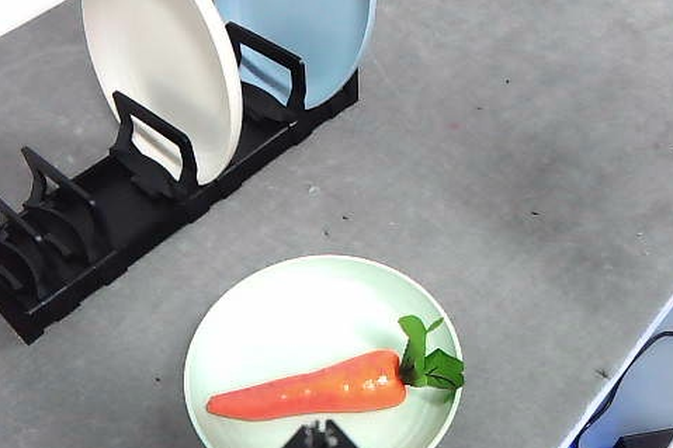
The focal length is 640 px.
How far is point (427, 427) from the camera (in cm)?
44.3
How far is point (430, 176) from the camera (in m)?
0.593
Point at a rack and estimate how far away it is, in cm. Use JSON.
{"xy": [35, 259], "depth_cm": 54.2}
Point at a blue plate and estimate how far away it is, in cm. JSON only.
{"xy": [316, 16], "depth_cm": 60.9}
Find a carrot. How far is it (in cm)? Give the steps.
Pixel: (363, 382)
Endpoints: (212, 412), (441, 350)
Apparent span = sqrt((441 - 212)**2 + (412 - 350)**2) = 237 px
Actual span ~ 16.8 cm
Distance from the camera = focal length * actual span / apparent span = 640 * 16.8 / 237 = 45.4 cm
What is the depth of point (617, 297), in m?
0.503
